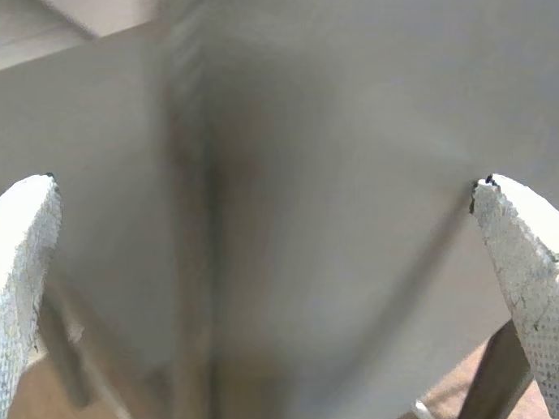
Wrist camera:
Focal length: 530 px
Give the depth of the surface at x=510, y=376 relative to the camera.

It's roughly 0.504 metres from the lens.

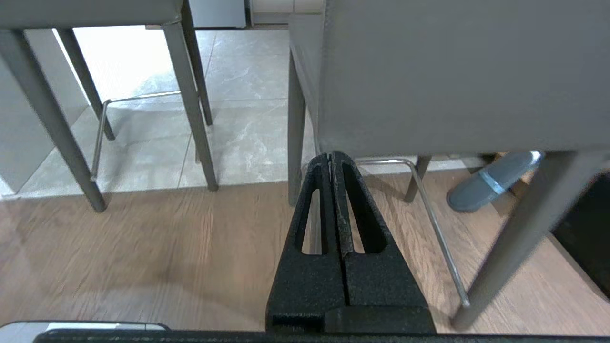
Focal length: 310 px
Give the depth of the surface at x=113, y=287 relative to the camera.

It's roughly 0.763 metres from the lens.

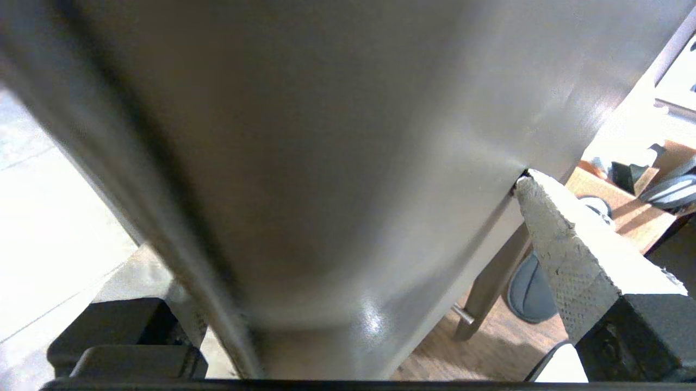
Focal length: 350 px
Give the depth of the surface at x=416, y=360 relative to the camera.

It's roughly 0.726 metres from the lens.

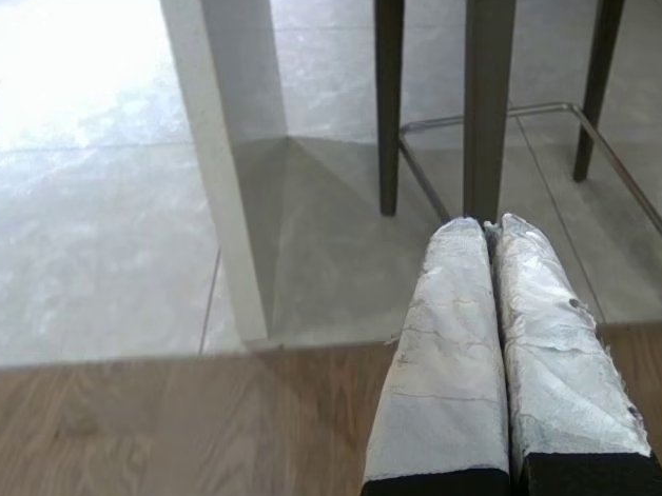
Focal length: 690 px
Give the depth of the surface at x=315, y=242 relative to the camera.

It's roughly 1.183 metres from the lens.

